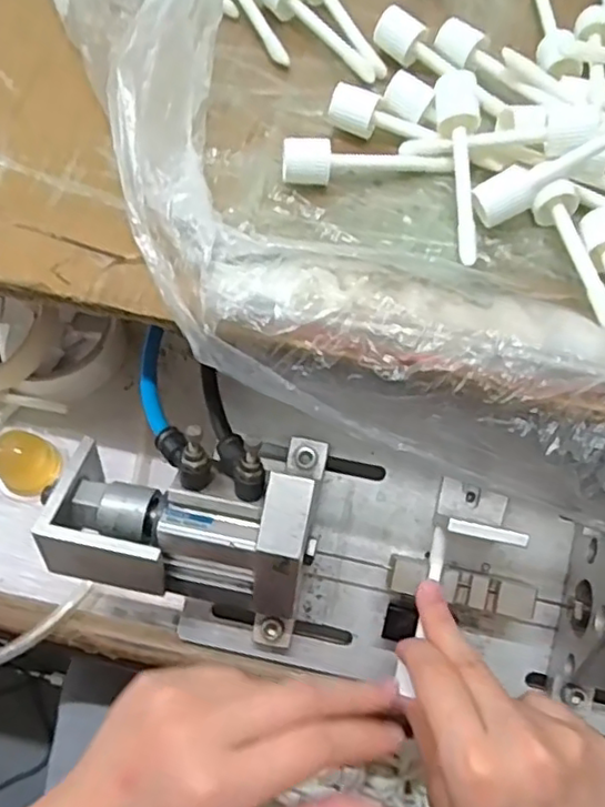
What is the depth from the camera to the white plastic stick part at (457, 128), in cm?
29.5
